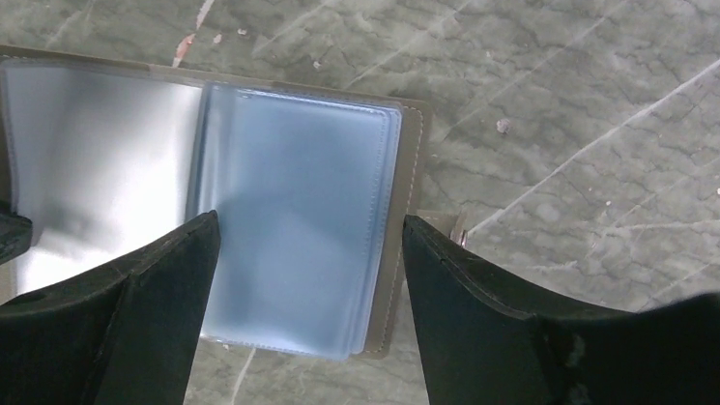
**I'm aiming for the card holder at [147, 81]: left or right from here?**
Left.

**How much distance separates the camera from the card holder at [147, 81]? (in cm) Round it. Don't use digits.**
Fourteen centimetres.

